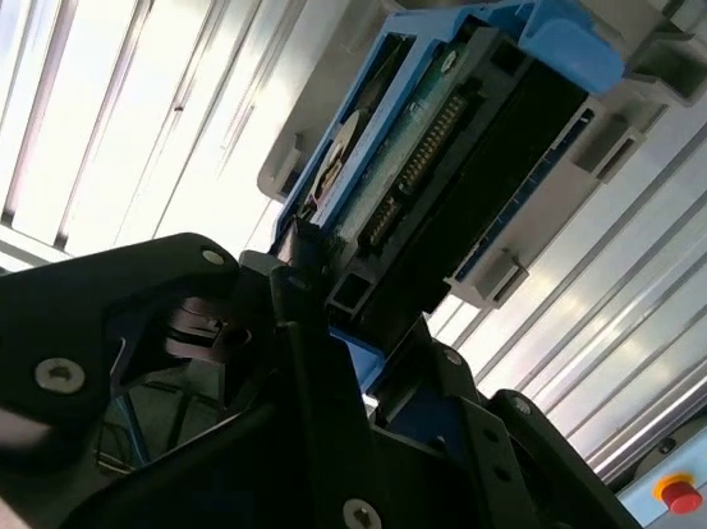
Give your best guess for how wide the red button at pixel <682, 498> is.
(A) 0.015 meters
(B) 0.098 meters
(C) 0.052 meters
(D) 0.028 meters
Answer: D
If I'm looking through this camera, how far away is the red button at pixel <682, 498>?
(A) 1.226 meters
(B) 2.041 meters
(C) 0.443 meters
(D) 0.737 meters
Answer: C
